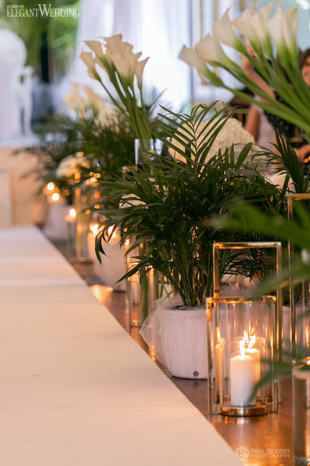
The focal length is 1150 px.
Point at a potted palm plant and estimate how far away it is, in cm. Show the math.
Pixel: (183, 226)
Endpoints: (172, 373), (200, 104)
Size in the image = sqrt((200 - 172)^2 + (373 - 104)^2) = 270 px
True size ≈ 60.8 cm
Depth = focal length * true size / size in the image = 1150 * 60.8 / 270 = 259.0 cm
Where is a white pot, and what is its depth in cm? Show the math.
Pixel: (185, 342)
Endpoints: (183, 309), (189, 377)
Size in the image = sqrt((189 - 183)^2 + (377 - 309)^2) = 68 px
True size ≈ 15.5 cm
Depth = focal length * true size / size in the image = 1150 * 15.5 / 68 = 262.1 cm
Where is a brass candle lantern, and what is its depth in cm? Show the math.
Pixel: (278, 290)
Endpoints: (241, 242), (282, 399)
Size in the image = sqrt((282 - 241)^2 + (399 - 242)^2) = 162 px
True size ≈ 33.1 cm
Depth = focal length * true size / size in the image = 1150 * 33.1 / 162 = 235.0 cm
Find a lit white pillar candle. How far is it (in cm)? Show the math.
Pixel: (242, 377)
Endpoints: (241, 406), (243, 339)
Size in the image = sqrt((243 - 241)^2 + (406 - 339)^2) = 67 px
True size ≈ 13.5 cm
Depth = focal length * true size / size in the image = 1150 * 13.5 / 67 = 231.7 cm
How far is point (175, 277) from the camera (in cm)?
265.0
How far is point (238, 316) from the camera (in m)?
2.345
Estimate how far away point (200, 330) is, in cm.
260.2
